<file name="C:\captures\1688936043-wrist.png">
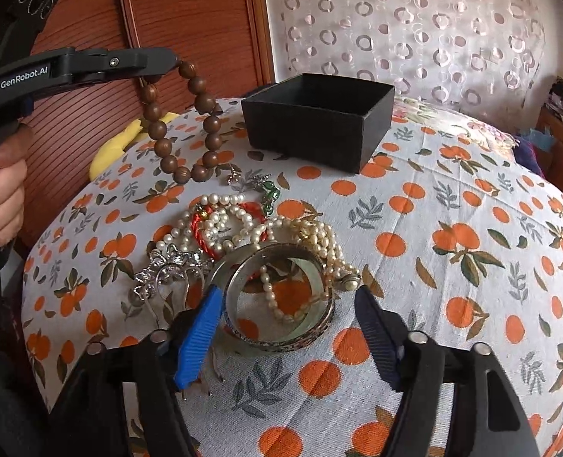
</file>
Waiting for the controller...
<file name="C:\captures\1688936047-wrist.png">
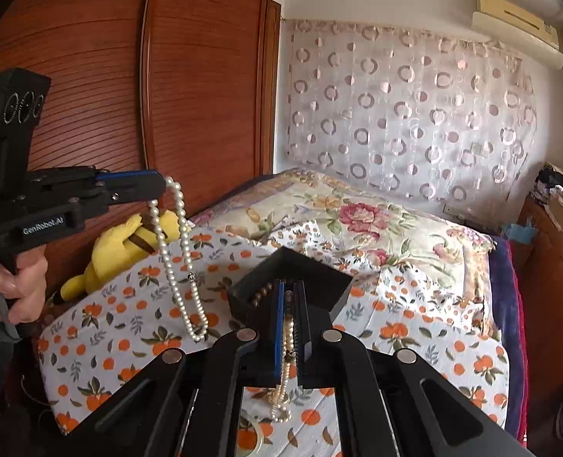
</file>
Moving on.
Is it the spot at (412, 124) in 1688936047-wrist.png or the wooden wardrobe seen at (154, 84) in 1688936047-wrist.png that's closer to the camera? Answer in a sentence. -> The nearer one is the wooden wardrobe seen at (154, 84) in 1688936047-wrist.png.
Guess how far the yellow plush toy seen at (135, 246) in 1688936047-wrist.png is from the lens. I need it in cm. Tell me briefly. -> Approximately 58.0 centimetres.
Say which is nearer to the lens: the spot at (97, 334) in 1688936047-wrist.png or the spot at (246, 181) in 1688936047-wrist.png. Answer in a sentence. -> The spot at (97, 334) in 1688936047-wrist.png is closer to the camera.
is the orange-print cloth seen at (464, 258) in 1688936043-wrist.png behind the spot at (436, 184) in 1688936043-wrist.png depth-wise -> Nope
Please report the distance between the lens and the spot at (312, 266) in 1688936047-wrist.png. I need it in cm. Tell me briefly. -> About 35.7 centimetres from the camera.
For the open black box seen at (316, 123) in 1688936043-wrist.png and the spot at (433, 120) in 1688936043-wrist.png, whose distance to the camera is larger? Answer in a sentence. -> It would be the spot at (433, 120) in 1688936043-wrist.png.
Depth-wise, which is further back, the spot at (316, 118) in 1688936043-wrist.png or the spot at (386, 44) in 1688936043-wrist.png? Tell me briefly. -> Farther: the spot at (386, 44) in 1688936043-wrist.png
